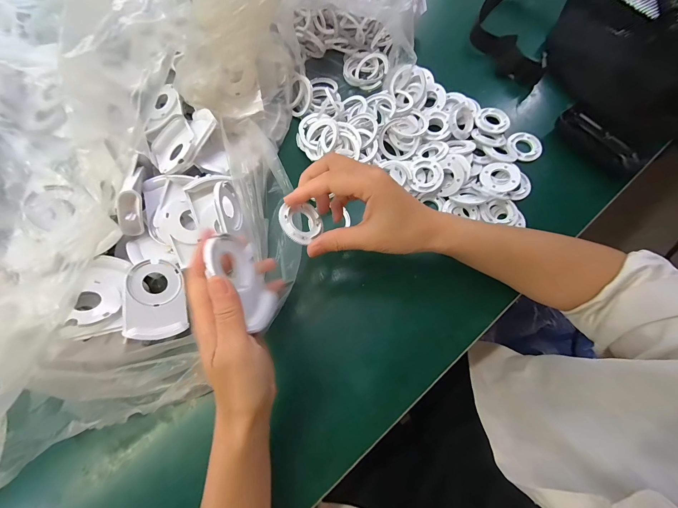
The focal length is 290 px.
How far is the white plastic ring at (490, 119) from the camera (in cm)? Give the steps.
Opposite edges: (474, 121), (510, 121)
Real span: about 4.8 cm
Span in pixels = 510 - 474 = 36 px
Depth = focal length * real span / span in pixels = 290 * 4.8 / 36 = 38.7 cm
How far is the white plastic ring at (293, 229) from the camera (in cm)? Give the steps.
Opposite edges: (279, 223), (322, 223)
Real span: about 4.0 cm
Span in pixels = 322 - 279 = 43 px
Depth = focal length * real span / span in pixels = 290 * 4.0 / 43 = 27.0 cm
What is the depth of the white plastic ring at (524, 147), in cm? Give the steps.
Opposite edges: (507, 145), (542, 145)
Real span: about 4.7 cm
Span in pixels = 542 - 507 = 35 px
Depth = focal length * real span / span in pixels = 290 * 4.7 / 35 = 38.9 cm
